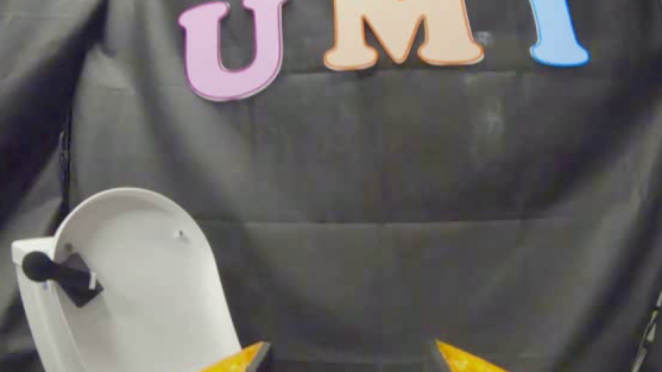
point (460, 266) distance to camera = 778mm
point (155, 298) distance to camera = 566mm
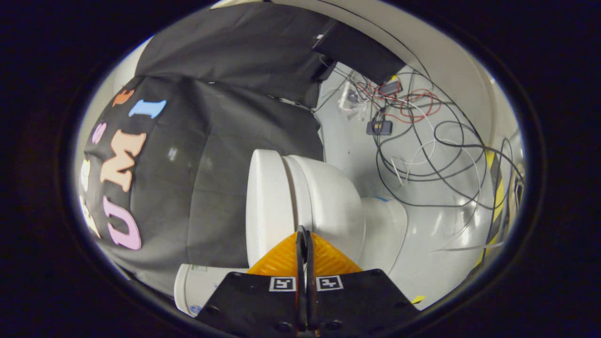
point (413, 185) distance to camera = 335mm
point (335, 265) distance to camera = 85mm
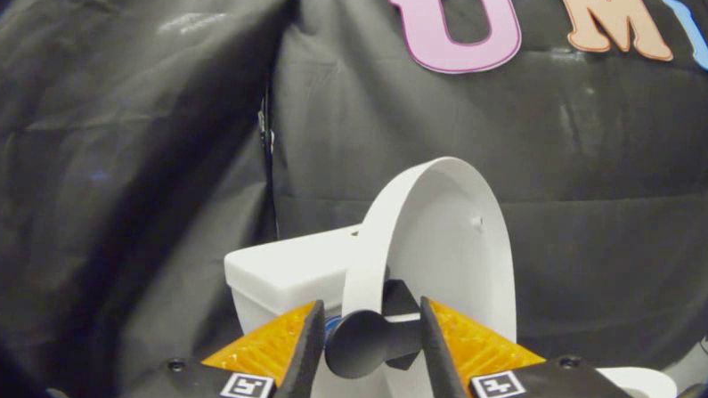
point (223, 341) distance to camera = 456mm
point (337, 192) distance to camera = 680mm
